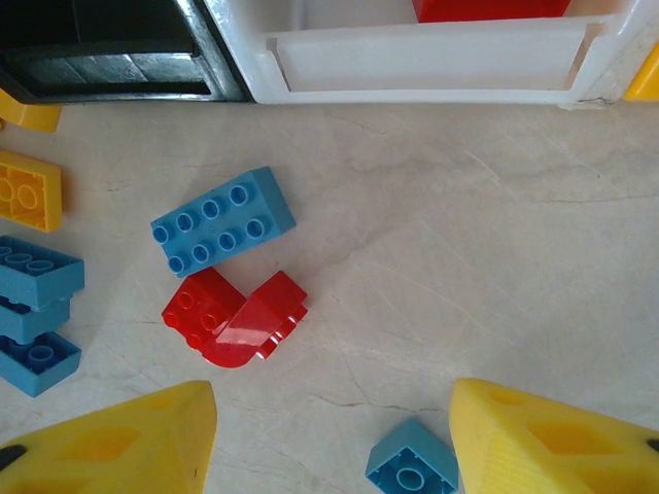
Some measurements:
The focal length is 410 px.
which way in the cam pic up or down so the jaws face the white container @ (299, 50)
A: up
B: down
A

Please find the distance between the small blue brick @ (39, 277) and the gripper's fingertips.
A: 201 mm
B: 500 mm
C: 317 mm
A

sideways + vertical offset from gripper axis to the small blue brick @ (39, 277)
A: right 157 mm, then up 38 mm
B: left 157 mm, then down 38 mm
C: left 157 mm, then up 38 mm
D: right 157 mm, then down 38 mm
B

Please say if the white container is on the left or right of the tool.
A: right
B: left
B

